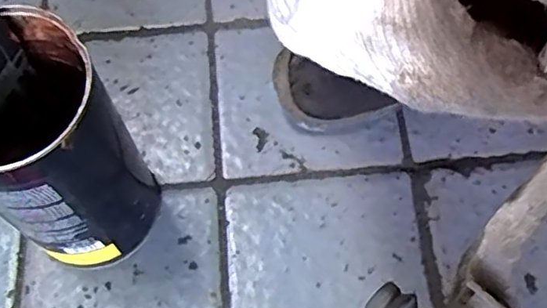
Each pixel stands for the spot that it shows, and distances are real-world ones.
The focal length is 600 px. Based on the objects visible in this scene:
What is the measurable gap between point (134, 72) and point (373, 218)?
0.241 meters

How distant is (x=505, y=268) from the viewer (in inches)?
11.33

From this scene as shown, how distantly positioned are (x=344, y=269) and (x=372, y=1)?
303 millimetres

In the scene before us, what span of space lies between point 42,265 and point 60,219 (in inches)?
4.52

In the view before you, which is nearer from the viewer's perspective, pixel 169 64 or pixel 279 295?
pixel 279 295

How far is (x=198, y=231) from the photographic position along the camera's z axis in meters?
0.464

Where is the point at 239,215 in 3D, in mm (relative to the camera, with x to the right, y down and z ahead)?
(-27, 48, 467)

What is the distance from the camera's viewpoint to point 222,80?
525 millimetres

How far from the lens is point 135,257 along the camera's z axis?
0.453 meters

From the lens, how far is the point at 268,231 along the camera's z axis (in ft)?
1.515

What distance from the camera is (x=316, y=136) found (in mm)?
498

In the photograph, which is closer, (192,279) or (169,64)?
(192,279)

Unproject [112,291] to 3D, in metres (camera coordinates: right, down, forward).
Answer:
(-0.119, 0.102, 0.442)

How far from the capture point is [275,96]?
0.510 m

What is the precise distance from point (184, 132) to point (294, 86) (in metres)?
0.099

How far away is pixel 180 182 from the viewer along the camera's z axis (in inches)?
18.96

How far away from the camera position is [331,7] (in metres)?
0.185

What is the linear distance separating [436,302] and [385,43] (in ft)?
1.007

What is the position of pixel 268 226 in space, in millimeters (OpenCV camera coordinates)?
(-4, 56, 464)

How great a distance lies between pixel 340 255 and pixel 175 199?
0.136m
